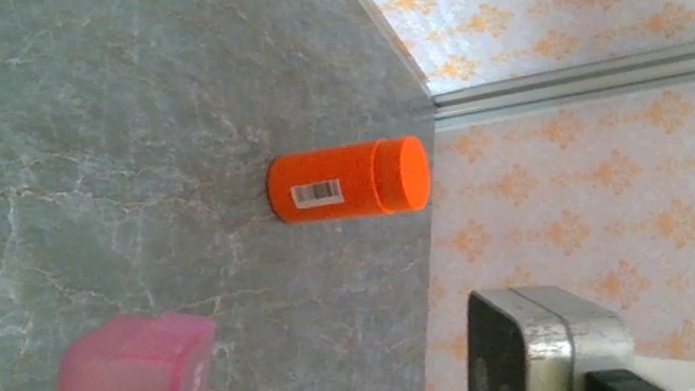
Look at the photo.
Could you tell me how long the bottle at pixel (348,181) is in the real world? Roughly 11.9 cm.
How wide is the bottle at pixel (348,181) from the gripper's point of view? About 5.0 cm across.
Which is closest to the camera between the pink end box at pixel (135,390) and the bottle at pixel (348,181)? The pink end box is in front.
